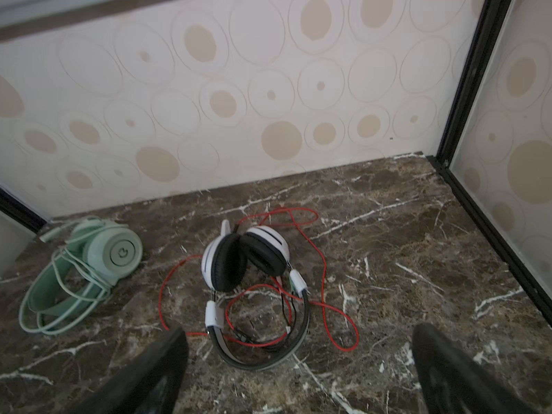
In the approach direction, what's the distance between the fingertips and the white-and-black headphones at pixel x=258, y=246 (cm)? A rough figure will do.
26
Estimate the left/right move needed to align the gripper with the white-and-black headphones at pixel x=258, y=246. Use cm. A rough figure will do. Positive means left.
7
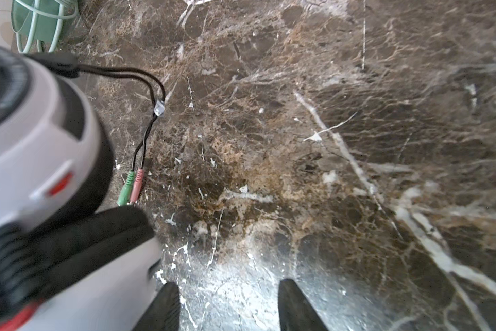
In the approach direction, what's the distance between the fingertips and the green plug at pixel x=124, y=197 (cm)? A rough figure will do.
14
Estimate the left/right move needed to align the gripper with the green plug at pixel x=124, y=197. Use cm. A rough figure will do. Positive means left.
11
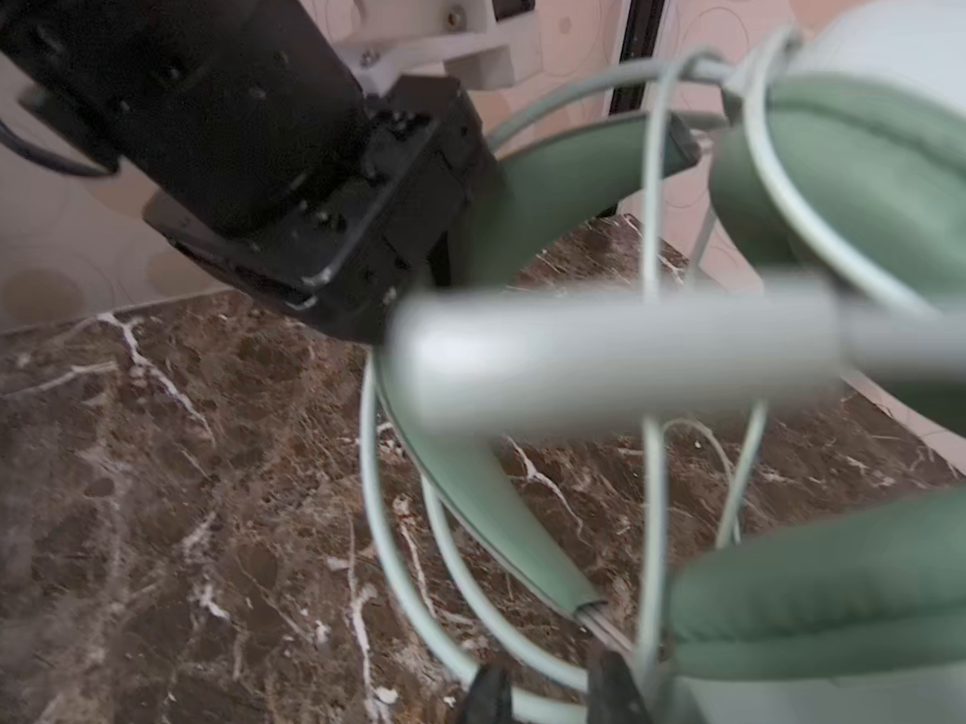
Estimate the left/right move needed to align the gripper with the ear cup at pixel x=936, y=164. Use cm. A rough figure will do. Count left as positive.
-6
